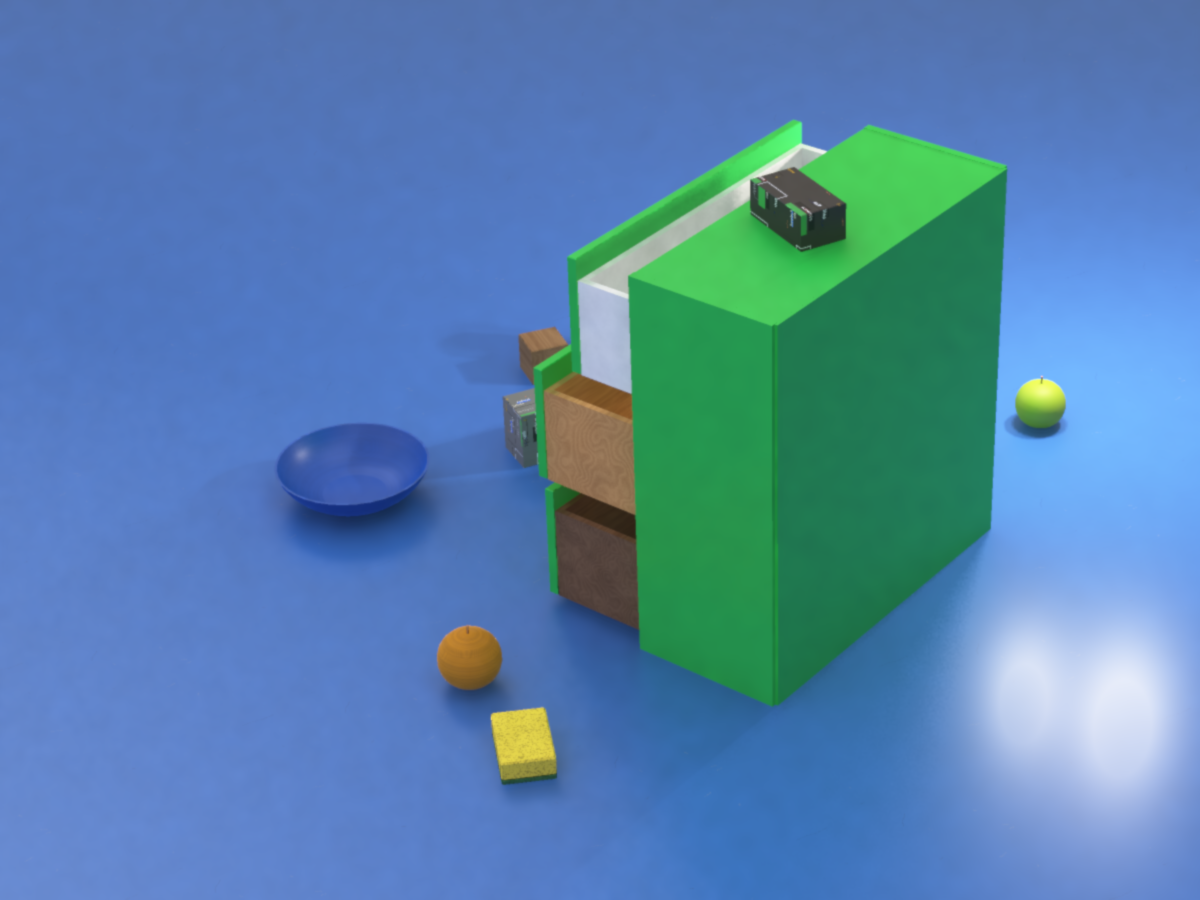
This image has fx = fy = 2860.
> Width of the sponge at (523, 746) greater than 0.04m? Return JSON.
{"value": true}
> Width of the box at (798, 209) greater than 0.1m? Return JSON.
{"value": false}
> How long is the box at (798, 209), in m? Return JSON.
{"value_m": 0.12}
